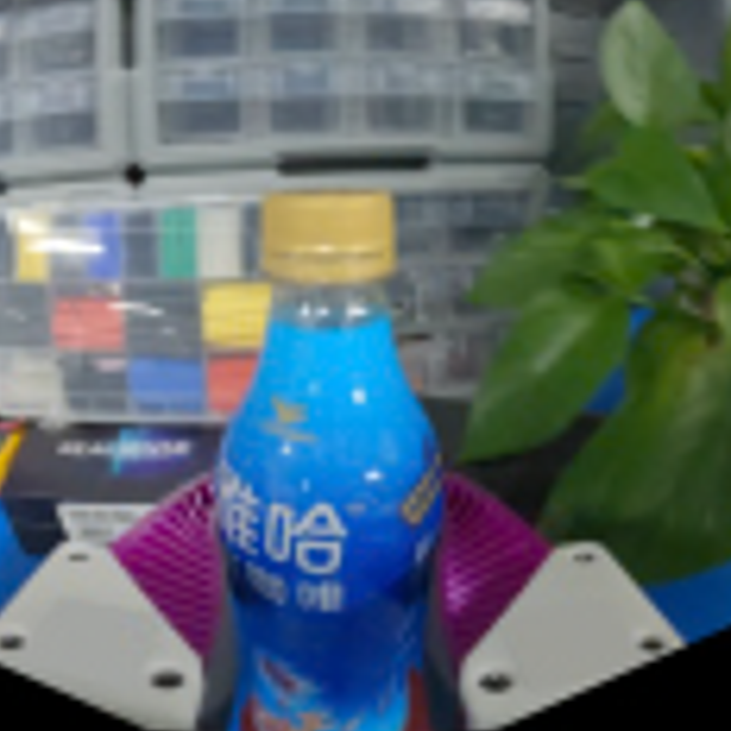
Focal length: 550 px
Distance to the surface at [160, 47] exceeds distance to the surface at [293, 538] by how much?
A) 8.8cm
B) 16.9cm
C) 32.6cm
B
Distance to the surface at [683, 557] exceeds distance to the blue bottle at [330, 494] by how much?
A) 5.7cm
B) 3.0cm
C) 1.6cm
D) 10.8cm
A
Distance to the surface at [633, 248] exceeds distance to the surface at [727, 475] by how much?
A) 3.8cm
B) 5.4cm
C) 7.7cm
C
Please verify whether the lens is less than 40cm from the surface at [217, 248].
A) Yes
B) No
A
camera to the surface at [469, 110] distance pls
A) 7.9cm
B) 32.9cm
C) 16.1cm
B
